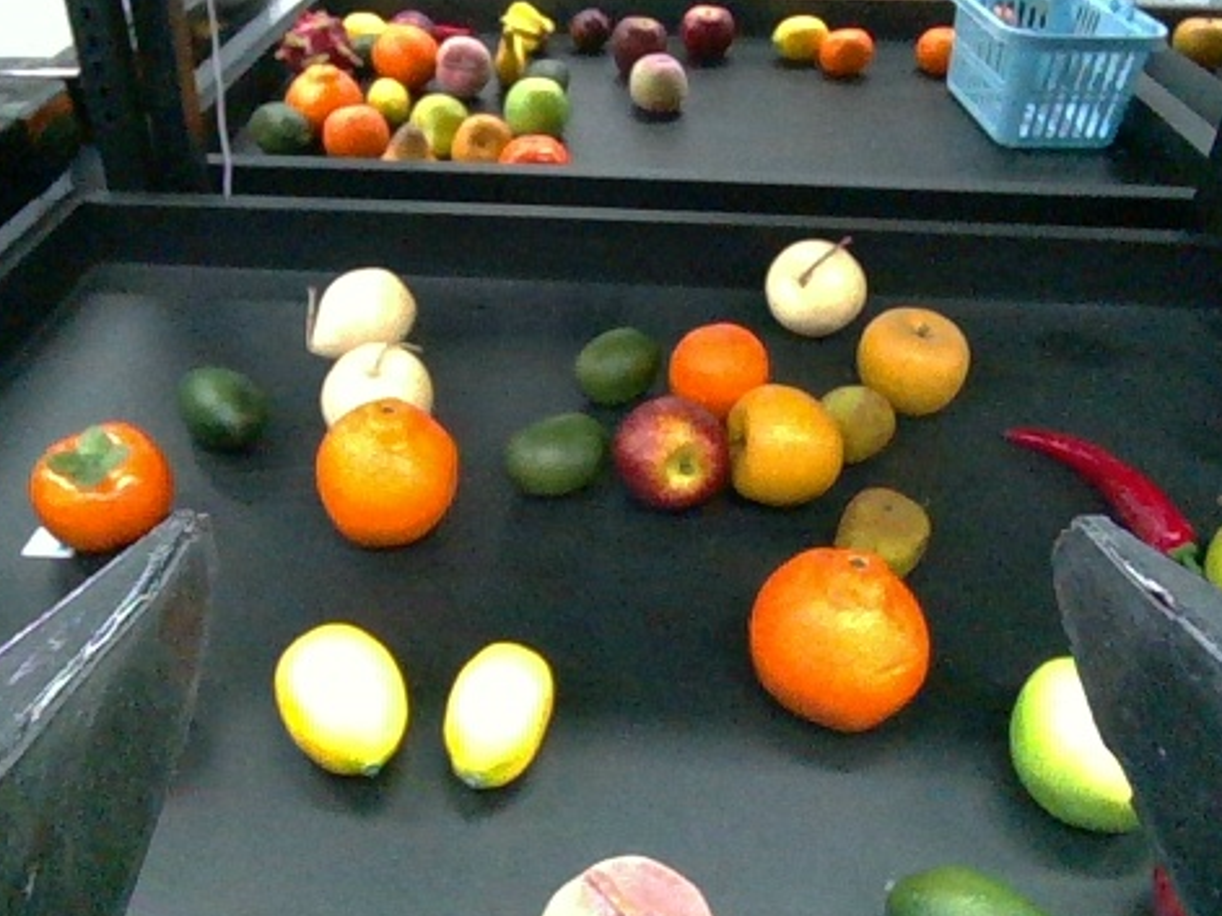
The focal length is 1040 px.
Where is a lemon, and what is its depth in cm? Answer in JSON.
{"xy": [499, 714], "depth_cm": 55.1}
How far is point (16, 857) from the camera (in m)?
0.070
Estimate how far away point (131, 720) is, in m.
0.084
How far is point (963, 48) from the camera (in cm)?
151.7
